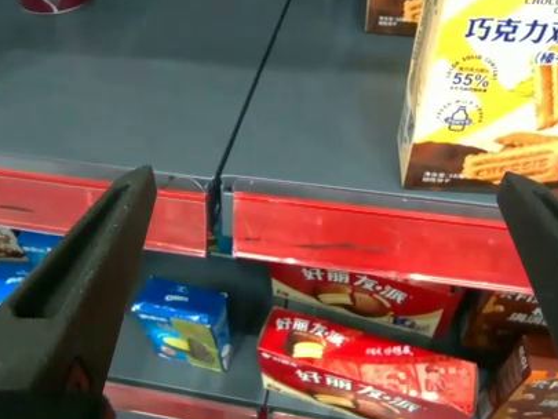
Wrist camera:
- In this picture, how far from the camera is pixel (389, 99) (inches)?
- 12.2 in.
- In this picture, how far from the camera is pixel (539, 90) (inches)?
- 7.8 in.
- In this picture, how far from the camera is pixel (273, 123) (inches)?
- 11.8 in.
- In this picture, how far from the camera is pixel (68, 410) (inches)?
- 2.5 in.
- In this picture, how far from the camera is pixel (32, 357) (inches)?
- 2.7 in.
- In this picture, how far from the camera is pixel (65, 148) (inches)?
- 11.5 in.
